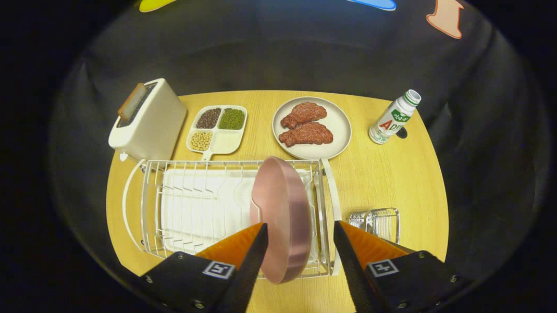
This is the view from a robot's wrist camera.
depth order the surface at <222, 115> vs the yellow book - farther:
Yellow book not found
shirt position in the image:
No shirt visible
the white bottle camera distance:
30.8 centimeters
